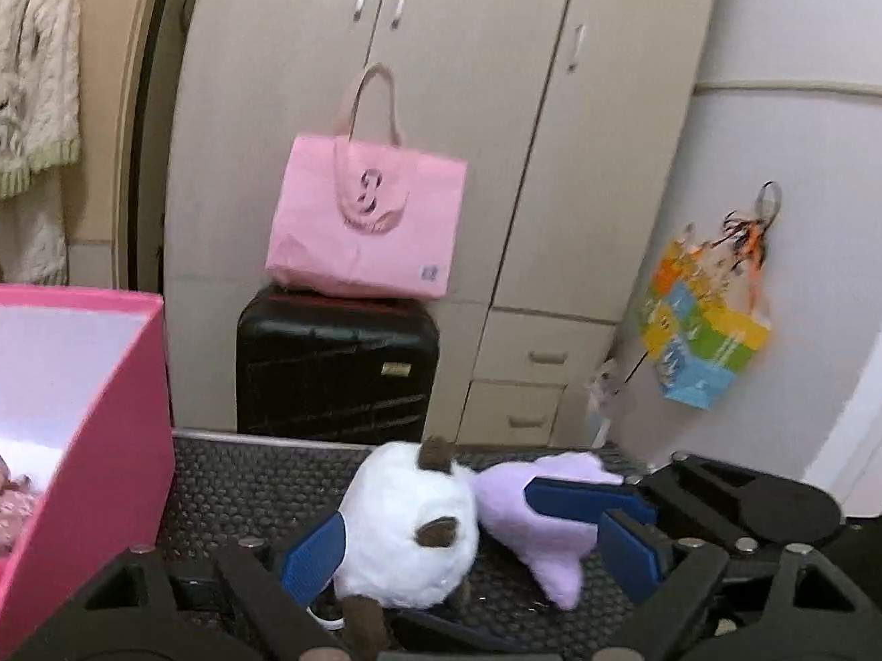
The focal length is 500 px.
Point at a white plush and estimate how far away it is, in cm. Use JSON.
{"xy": [392, 498], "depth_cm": 20.9}
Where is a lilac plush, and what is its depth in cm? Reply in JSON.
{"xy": [552, 547], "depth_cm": 24.7}
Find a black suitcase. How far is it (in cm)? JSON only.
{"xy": [321, 369], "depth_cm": 80.7}
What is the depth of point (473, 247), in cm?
99.4
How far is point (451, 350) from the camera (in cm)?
111.7
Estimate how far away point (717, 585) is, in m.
0.080
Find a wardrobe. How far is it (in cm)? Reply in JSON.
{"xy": [560, 91], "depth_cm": 84.7}
